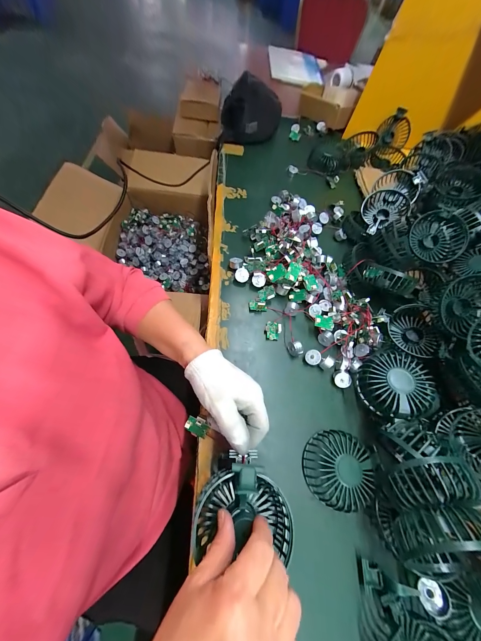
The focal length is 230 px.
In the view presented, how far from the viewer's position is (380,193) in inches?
19.73

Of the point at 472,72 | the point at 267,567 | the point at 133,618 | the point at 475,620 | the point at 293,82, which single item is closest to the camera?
the point at 267,567

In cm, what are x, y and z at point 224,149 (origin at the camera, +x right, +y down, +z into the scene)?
(-4.2, -45.4, 61.2)

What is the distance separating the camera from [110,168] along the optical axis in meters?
1.263

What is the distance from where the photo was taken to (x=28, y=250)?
7.54 inches

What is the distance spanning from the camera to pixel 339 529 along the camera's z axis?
0.929 ft

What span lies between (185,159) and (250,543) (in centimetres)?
83.1

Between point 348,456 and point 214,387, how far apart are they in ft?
0.618

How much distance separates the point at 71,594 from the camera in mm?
182

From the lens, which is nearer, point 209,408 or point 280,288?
point 209,408

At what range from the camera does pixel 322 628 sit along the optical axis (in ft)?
0.801

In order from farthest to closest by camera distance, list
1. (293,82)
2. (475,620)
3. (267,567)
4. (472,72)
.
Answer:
(293,82) > (472,72) > (475,620) > (267,567)

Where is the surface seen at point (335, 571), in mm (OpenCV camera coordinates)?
(111, 291, 269)

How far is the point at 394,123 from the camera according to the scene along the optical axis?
644 mm

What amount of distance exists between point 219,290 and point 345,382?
0.247 metres

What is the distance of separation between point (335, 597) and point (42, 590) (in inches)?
11.32

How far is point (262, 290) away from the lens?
39.6 cm

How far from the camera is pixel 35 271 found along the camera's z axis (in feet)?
0.628

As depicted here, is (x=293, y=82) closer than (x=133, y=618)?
No

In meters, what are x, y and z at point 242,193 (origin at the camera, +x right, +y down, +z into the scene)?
(0.005, -0.289, 0.525)

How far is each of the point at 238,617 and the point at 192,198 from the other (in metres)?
0.775

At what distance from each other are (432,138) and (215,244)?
640mm
